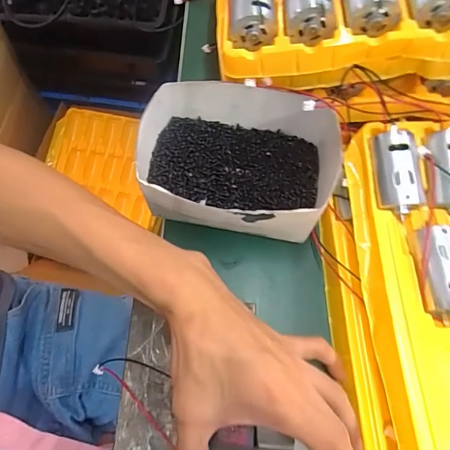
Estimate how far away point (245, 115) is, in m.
0.29
